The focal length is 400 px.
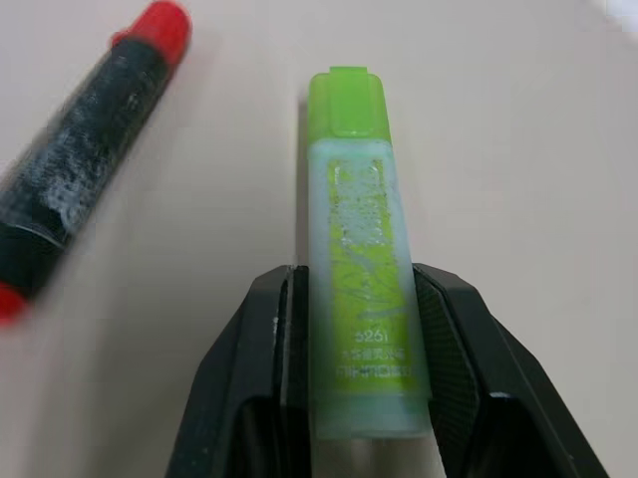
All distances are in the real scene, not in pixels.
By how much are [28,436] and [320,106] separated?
0.348 ft

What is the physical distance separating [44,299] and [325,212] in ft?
0.234

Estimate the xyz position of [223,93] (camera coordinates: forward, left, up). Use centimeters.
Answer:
(13.6, 3.2, 5.0)

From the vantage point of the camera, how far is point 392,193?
0.101m

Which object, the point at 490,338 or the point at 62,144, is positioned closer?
the point at 490,338

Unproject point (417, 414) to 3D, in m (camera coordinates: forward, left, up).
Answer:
(0.073, -0.019, -0.033)

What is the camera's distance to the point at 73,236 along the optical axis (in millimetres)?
97

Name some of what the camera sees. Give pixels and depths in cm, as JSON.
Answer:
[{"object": "highlighter", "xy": [361, 259], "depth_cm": 8.8}]

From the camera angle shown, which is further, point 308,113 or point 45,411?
point 308,113

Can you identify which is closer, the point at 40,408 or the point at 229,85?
the point at 40,408

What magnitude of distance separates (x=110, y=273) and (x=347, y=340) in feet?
0.209

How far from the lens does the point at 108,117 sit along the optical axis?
108mm

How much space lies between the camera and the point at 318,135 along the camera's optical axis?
0.355 feet

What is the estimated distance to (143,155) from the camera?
0.120m

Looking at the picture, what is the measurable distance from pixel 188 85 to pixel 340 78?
0.054 m

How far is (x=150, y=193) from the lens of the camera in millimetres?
113

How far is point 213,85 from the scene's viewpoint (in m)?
0.137

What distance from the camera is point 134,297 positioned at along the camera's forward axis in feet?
0.320
